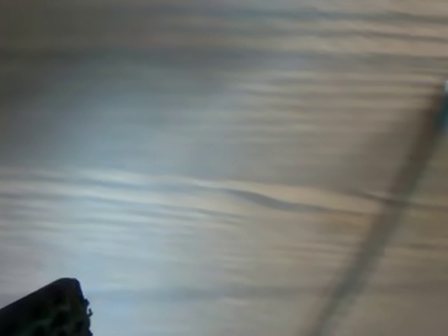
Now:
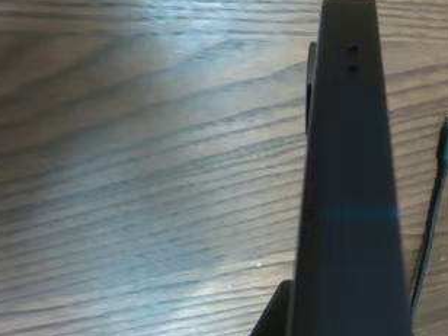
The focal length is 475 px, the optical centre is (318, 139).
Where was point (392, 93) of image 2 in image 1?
[399, 36]
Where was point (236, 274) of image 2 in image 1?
[180, 190]
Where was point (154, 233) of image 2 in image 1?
[96, 120]
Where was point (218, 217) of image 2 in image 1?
[173, 122]
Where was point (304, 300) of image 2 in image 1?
on the gripper
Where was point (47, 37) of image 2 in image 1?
out of view
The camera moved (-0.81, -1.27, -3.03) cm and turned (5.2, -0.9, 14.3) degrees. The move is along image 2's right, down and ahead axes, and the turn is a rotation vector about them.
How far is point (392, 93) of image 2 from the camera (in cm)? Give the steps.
Match in image 1: (399, 36)
Lens distortion: small
With the camera's turn undone = (399, 36) rotated by (-5.2, 0.9, -14.3) degrees = (383, 62)
Parallax in y = 62 − 93 = -31 px
Pixels from centre = 62 − 139 = -77 px
Depth = (focal length × move down − pixels from centre × move ahead) ÷ parallax = (475 × (-1.27) − (-77) × (-3.03)) ÷ (-31) = (-603.25 − 233.31) ÷ (-31) = -836.56 ÷ (-31) = 27.0 cm
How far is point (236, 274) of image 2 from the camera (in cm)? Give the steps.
Match in image 1: (180, 190)
Lens distortion: small
With the camera's turn undone = (180, 190) rotated by (-5.2, 0.9, -14.3) degrees = (208, 266)
Parallax in x = 208 − 236 = -28 px
Pixels from centre = 208 − 318 = -110 px
Depth = (focal length × move right − pixels from centre × move ahead) ÷ parallax = (475 × (-0.81) − (-110) × (-3.03)) ÷ (-28) = (-384.75 − 333.3) ÷ (-28) = -718.05 ÷ (-28) = 25.6 cm
